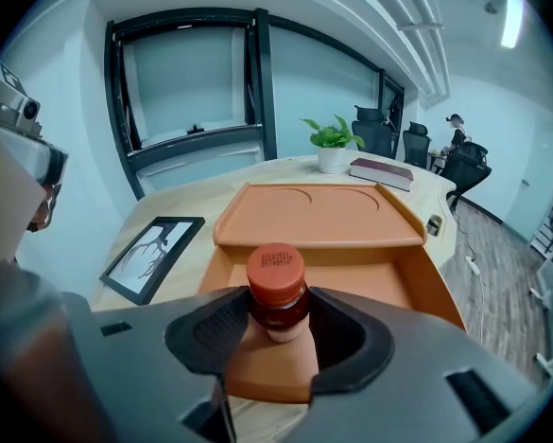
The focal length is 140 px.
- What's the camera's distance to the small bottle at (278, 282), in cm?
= 7.6
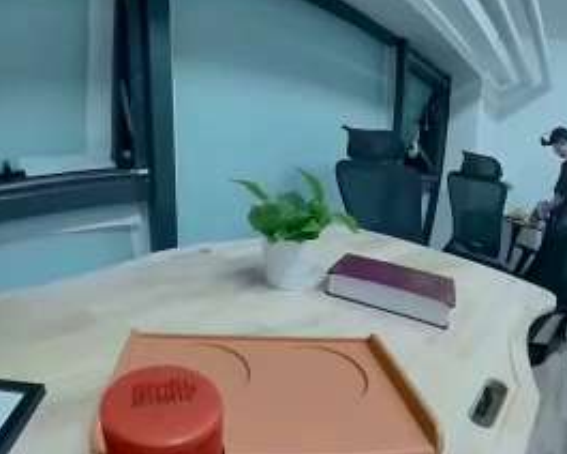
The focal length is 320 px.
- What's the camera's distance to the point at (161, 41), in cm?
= 95.1
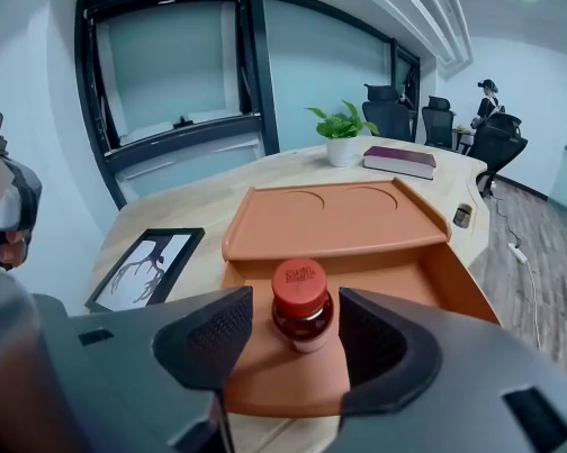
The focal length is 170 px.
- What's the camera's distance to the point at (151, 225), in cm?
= 36.9
